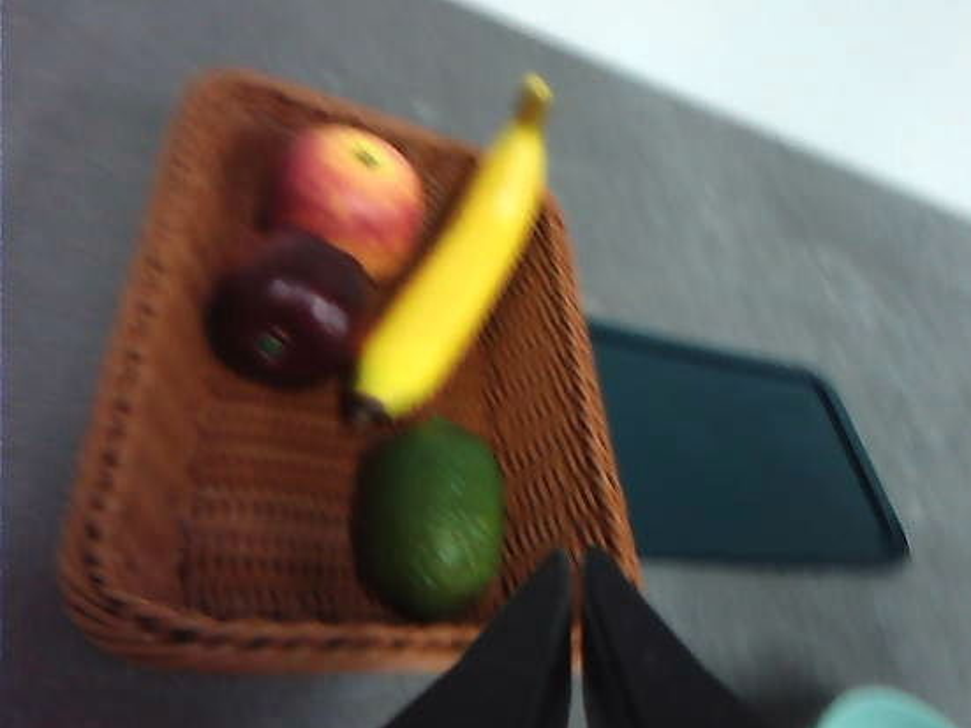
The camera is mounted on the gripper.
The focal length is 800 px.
in the image, relative to the wicker basket at (124, 557), is the avocado at (427, 517) left or right?
=> right
For a robot that picked up the banana at (450, 265), which way would it carry it to reach the wicker basket at (124, 557), left or right in the frame?
=> left
Is the wicker basket at (124, 557) at a larger or smaller distance from the camera than the banana at (450, 265)? Say farther or closer.
=> closer
Answer down or up: on screen, which way is the wicker basket at (124, 557) from the banana at (450, 265)?
=> down
